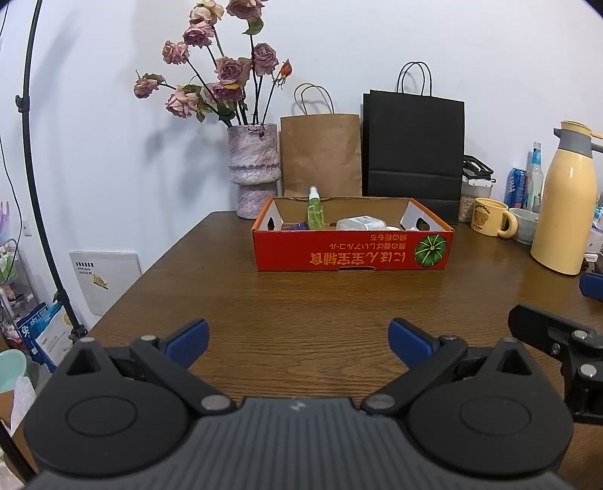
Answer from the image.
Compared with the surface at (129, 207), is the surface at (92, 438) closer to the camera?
yes
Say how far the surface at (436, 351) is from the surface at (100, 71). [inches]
approximately 45.0 inches
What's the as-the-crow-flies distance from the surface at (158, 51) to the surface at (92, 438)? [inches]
approximately 38.1 inches
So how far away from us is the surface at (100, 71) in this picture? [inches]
approximately 25.3 inches
